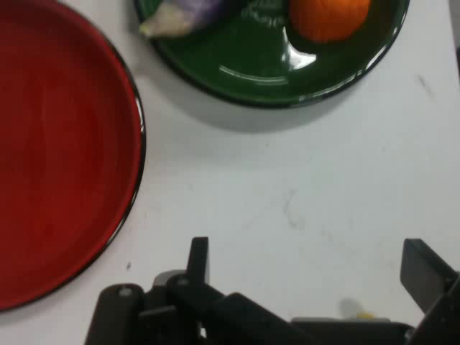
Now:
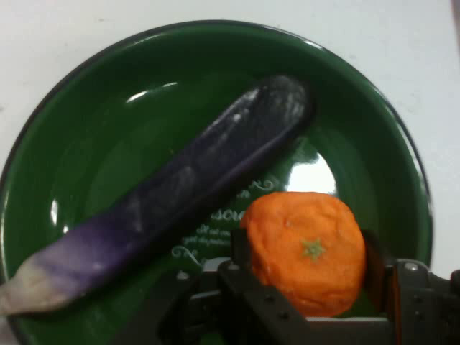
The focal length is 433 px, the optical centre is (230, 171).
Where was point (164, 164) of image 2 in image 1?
out of view
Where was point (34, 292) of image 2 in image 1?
[171, 19]
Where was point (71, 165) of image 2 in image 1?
out of view
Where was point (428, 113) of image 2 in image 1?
out of view
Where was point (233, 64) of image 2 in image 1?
out of view
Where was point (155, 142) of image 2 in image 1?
out of view
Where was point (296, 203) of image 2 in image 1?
out of view
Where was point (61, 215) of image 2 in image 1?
out of view
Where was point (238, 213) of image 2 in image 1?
out of view
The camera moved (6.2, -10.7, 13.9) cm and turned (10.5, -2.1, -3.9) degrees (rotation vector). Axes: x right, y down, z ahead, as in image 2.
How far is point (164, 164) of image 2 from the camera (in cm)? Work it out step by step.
In image 1: out of view, so can't triangulate
Estimated depth ≈ 22.6 cm
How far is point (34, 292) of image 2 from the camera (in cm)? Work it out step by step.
In image 1: (171, 19)
Lens distortion: small
Without the rotation = (171, 19) rotated by (-10.5, 2.1, 3.9) degrees = (197, 101)
Parallax in y = 101 - 292 = -191 px
Pixels from centre = 101 - 171 = -70 px
Depth = (focal length × move down - pixels from centre × move ahead) / parallax = (433 × (-10.7) - (-70) × 13.9) / (-191) = (-4633.1 - (-973)) / (-191) = -3660.1 / (-191) = 19.2 cm
